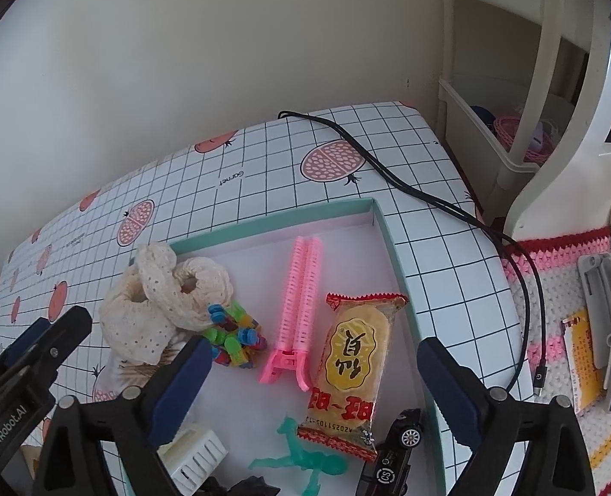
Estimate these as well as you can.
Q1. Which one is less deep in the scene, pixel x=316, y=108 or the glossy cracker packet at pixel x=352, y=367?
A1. the glossy cracker packet at pixel x=352, y=367

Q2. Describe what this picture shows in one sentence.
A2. A gripper reaches over a tray of small items, including a scrunchie, a wrapped snack and a toy car, on a grid-patterned tablecloth with fruit drawings.

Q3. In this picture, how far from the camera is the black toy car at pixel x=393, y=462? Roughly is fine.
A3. 10 cm

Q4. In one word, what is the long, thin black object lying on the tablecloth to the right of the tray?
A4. Cable

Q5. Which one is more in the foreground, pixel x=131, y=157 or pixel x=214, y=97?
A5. pixel x=214, y=97

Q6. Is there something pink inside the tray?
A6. Yes, there is.

